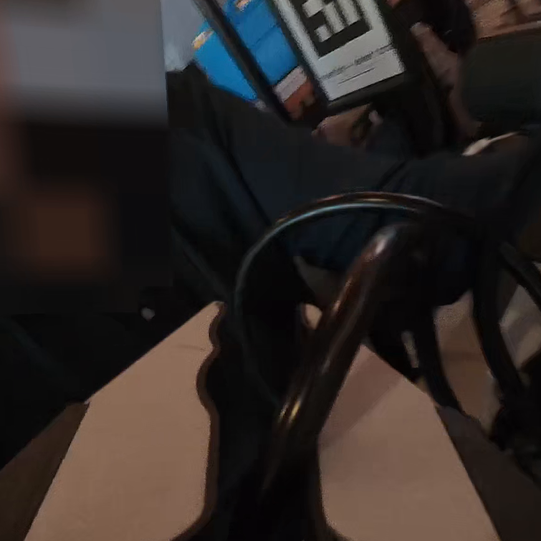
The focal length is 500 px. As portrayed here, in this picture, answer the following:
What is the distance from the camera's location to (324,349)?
0.083 m

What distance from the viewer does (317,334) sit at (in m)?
0.086

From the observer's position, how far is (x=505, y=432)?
207mm

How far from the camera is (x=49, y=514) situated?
0.068 meters

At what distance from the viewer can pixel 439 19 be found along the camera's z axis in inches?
105.40

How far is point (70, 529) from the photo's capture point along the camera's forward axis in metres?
0.065

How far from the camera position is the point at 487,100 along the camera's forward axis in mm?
158

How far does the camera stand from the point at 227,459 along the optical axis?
0.425 metres
